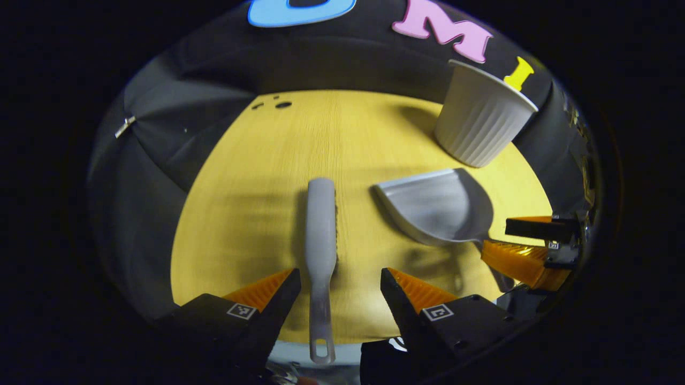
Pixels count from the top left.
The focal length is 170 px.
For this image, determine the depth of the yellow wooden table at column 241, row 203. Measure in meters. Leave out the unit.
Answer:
0.21
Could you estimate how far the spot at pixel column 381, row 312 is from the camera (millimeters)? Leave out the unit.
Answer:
141
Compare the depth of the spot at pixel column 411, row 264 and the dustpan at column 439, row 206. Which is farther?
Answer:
dustpan at column 439, row 206
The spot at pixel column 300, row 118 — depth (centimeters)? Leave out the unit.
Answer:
31
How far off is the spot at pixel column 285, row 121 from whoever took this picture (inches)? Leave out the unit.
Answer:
12
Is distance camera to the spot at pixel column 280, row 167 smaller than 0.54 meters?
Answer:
Yep.
